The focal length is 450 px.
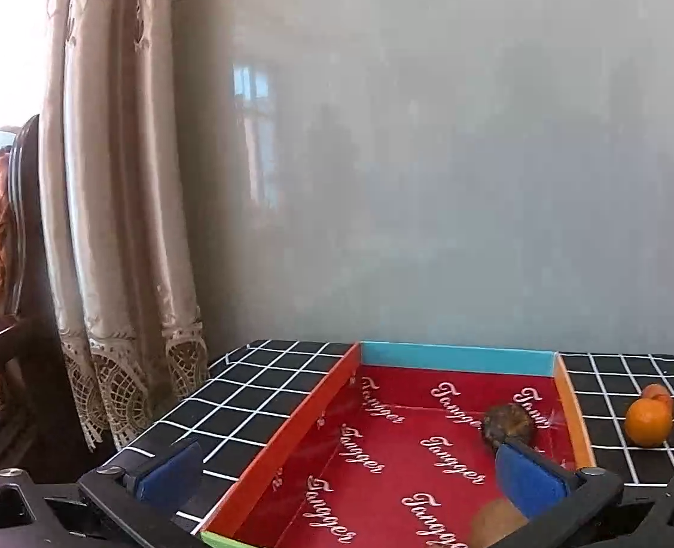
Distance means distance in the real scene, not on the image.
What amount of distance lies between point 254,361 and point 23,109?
919 millimetres

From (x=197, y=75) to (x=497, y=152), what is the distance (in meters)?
0.430

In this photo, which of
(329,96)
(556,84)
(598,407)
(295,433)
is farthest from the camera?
(329,96)

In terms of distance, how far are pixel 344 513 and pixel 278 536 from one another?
0.145 ft

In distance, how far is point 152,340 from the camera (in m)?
0.577

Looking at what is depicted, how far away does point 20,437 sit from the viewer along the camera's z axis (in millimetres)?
531

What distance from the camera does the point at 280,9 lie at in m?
0.534

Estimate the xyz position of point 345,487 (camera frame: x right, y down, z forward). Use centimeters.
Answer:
(0.5, 13.7, 26.5)

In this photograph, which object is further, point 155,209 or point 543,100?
point 155,209

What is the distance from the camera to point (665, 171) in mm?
417

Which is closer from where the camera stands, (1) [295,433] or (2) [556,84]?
(1) [295,433]

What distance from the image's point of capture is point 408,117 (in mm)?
512

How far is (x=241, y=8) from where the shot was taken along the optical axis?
55.0 cm

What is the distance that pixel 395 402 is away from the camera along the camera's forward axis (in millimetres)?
370

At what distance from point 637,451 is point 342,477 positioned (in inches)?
8.88

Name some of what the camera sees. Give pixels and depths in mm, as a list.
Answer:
- dark wrinkled fruit (508,424): 279 mm
- brown kiwi (498,524): 158 mm
- red-lined cardboard box (292,438): 248 mm

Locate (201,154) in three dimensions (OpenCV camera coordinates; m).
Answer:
(-0.193, -0.175, 0.610)

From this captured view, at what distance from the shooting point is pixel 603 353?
445 mm
